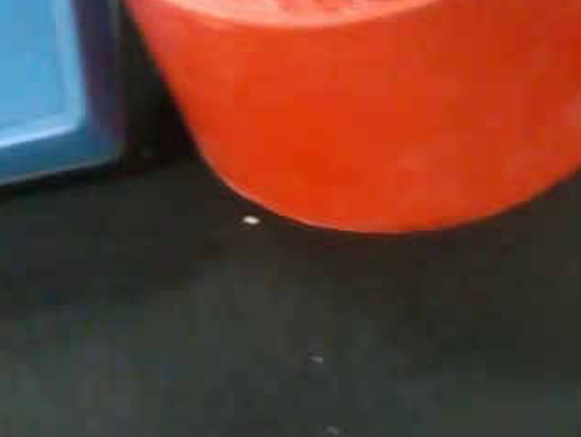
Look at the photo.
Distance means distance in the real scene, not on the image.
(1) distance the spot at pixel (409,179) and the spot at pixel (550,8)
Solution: 3.6cm
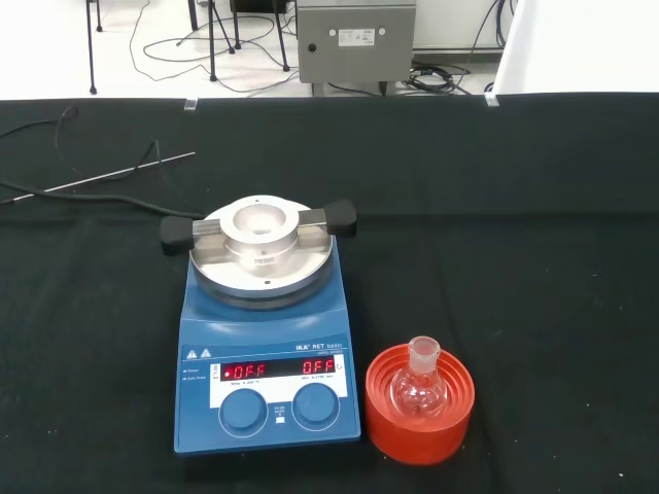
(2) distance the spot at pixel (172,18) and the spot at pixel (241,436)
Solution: 284.8cm
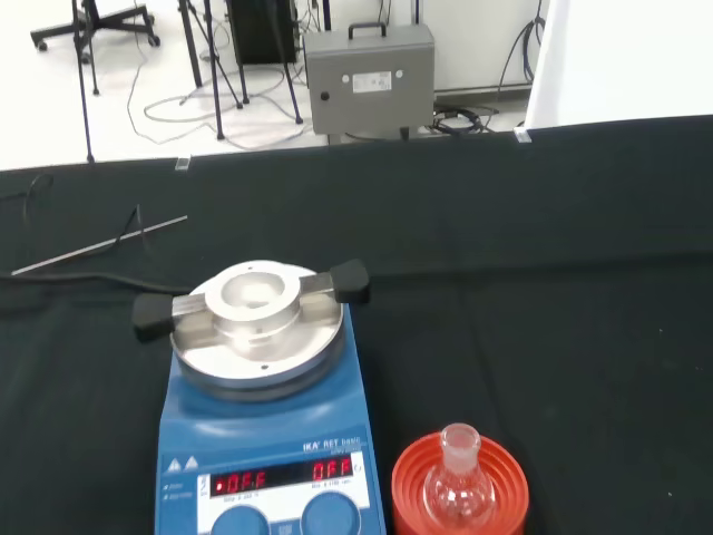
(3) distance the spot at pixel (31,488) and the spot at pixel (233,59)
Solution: 265.9cm
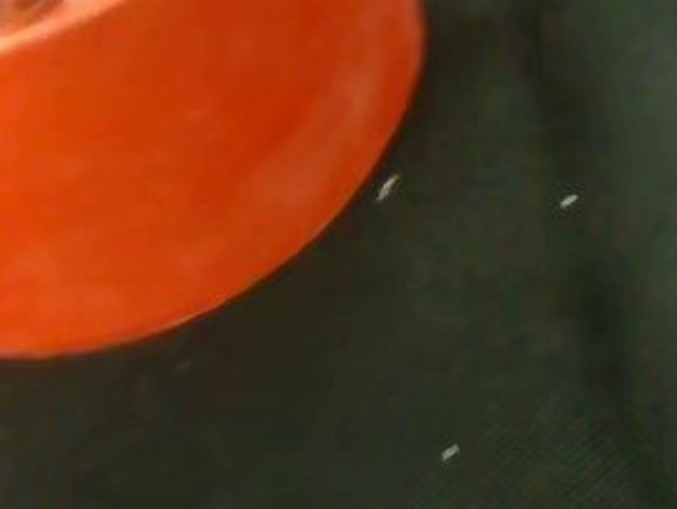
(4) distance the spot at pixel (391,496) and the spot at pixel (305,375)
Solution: 1.8cm
